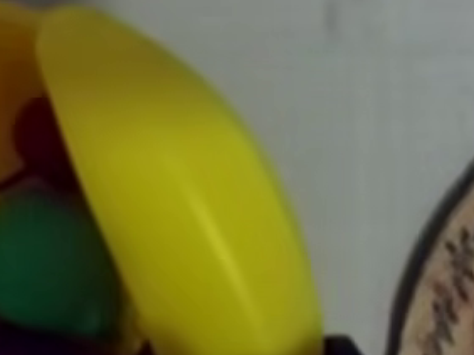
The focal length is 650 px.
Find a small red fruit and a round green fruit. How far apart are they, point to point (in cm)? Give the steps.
Small red fruit: pixel (39, 138), depth ≈ 31.2 cm
Round green fruit: pixel (39, 263), depth ≈ 28.9 cm
Offset across the image ≈ 5.8 cm
Depth offset = 31.2 - 28.9 = 2.3 cm
Distance = √(offset across the image² + depth offset²) = √(5.8² + 2.3²) = 6.2 cm
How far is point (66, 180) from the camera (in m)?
0.313
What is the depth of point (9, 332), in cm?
29.7
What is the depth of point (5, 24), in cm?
26.1
